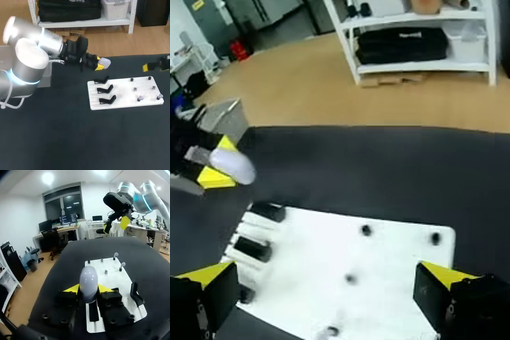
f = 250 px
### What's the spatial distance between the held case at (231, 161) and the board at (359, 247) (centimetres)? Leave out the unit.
17

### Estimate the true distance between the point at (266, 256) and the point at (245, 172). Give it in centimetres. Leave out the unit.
11

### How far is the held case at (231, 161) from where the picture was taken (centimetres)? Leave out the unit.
25

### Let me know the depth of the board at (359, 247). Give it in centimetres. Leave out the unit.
27

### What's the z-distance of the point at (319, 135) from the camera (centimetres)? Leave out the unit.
45

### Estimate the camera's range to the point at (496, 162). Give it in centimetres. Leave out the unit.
29

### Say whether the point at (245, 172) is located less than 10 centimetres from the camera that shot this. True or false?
false

